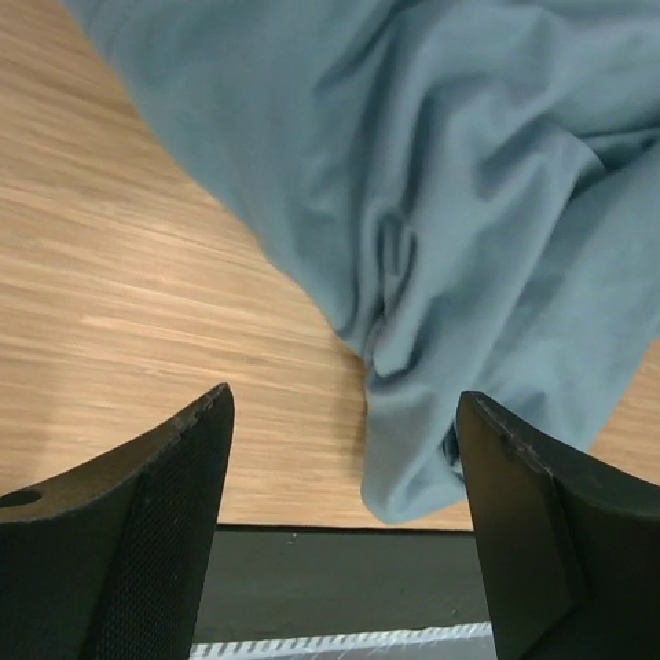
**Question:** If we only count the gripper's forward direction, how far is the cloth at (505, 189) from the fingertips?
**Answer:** 4.4 in

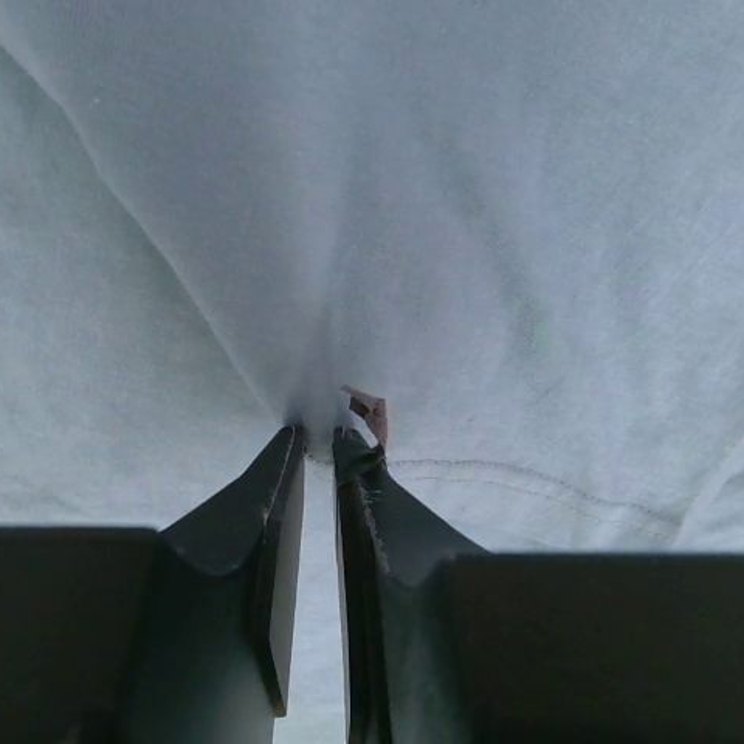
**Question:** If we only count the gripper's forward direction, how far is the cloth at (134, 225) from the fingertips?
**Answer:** 0.9 in

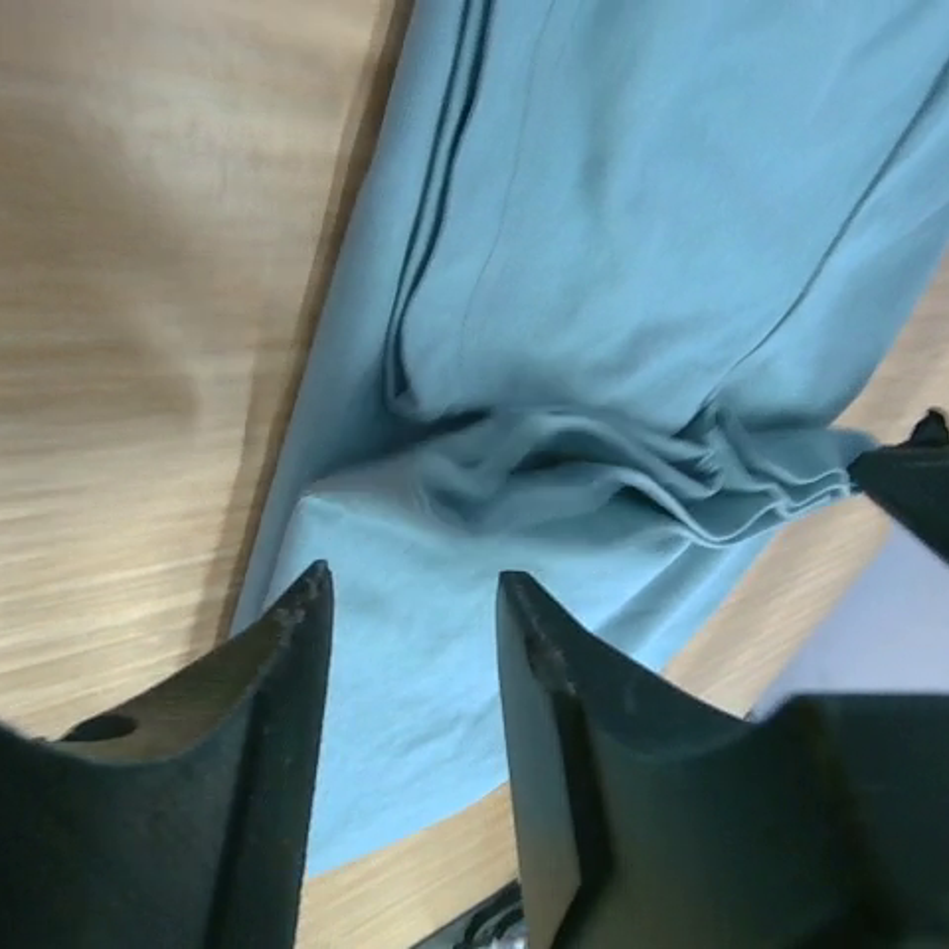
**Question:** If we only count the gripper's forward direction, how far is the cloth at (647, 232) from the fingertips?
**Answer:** 3.1 in

